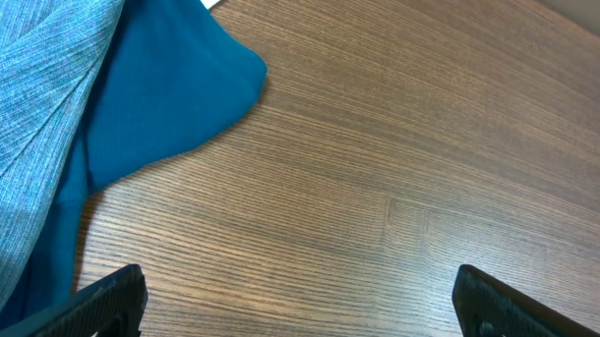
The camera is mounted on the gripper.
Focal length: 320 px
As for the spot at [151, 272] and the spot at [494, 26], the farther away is the spot at [494, 26].
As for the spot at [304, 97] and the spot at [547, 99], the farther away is the spot at [547, 99].
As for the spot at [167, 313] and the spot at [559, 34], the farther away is the spot at [559, 34].
